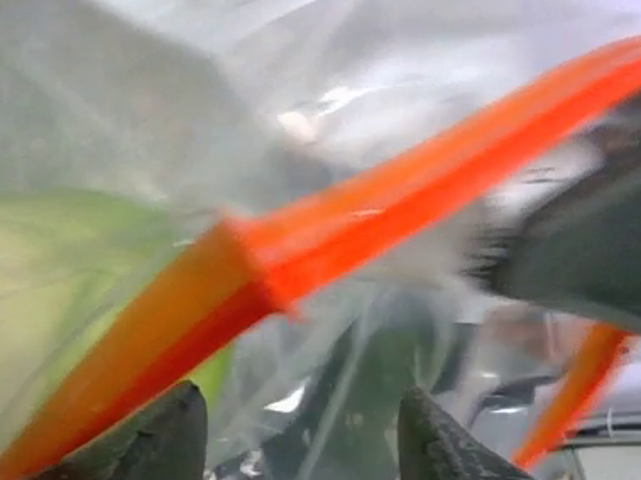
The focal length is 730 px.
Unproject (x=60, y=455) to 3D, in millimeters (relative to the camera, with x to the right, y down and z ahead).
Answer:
(-42, 35, 116)

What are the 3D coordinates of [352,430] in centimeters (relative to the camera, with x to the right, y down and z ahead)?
(2.4, 13.9, 52.5)

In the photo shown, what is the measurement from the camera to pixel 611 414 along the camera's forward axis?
808 mm

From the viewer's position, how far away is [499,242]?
0.394ft

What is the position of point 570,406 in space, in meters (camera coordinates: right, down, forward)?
(0.061, 0.041, 0.175)

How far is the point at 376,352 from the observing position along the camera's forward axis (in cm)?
57.3

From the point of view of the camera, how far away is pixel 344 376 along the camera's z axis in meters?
0.539

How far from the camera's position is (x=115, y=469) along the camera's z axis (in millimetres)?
93

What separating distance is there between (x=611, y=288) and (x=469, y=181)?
0.041 meters

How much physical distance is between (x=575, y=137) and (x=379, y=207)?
45 millimetres

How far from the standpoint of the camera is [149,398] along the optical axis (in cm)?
11.7

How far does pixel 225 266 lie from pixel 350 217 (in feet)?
0.063

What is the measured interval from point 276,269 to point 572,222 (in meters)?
0.050

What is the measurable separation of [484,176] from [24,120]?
0.314 meters

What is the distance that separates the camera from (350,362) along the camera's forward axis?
55.6cm

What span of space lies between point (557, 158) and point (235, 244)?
5.9 centimetres

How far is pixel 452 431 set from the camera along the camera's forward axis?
11.1 cm

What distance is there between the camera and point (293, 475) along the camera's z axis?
1.543 feet
